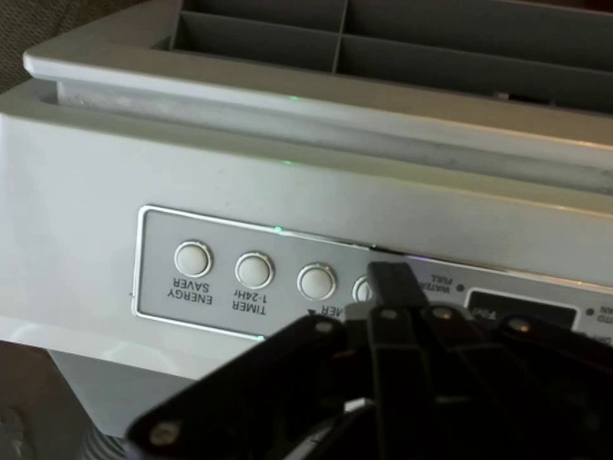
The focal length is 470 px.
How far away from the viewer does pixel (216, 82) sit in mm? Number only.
188
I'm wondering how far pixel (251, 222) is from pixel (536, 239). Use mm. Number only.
108
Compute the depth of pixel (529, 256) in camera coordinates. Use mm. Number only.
176
